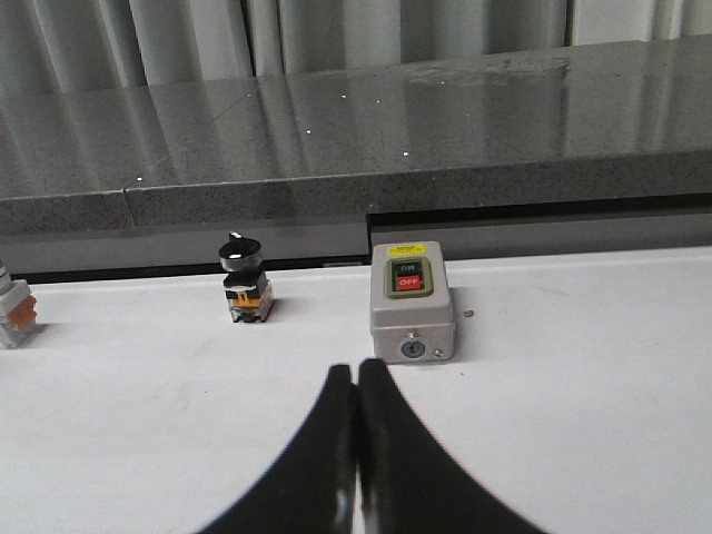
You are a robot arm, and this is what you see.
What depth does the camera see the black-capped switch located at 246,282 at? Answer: 442 mm
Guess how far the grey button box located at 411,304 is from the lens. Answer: 373 mm
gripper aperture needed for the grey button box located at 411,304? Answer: 57 mm
